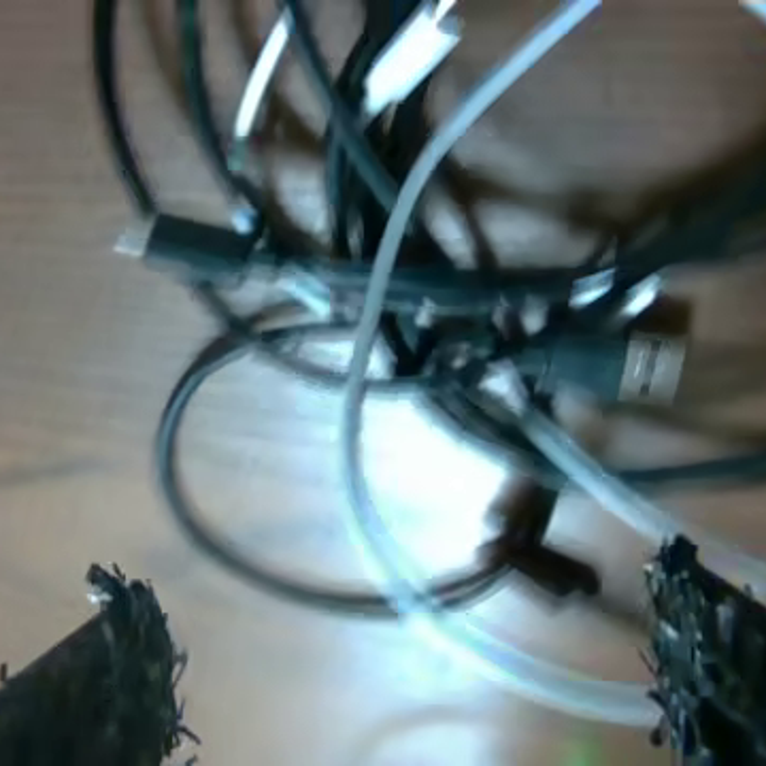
sideways and up-down gripper shift to the metal plug at column 630, row 367 = 5.1 centimetres to the right; 1.2 centimetres up
gripper advance needed to reach the metal plug at column 630, row 367 = 6.4 centimetres
